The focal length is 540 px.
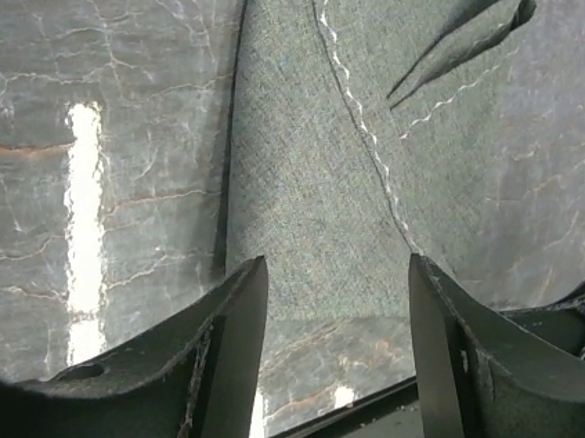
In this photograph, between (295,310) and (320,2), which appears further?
(295,310)

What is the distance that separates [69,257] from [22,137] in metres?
0.055

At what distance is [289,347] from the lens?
337 mm

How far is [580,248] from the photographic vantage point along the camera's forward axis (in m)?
0.580

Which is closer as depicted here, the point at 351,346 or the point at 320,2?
the point at 320,2

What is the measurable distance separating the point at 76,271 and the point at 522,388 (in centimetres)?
22.2

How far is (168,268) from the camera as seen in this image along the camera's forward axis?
272 mm

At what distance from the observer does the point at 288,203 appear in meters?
0.307

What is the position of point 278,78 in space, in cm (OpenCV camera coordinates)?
(-0.7, -7.4, 28.2)

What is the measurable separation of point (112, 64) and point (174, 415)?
194 mm

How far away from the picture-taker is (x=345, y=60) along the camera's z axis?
1.009 feet

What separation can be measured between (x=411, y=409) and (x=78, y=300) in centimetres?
29.5

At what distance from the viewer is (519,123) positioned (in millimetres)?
442

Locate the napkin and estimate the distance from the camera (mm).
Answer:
(376, 76), 326 mm

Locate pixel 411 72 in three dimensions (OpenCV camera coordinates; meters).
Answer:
(0.077, -0.095, 0.342)

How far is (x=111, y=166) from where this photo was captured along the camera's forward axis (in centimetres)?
24.3

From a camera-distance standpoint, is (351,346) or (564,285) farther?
(564,285)

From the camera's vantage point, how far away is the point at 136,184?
0.252 m
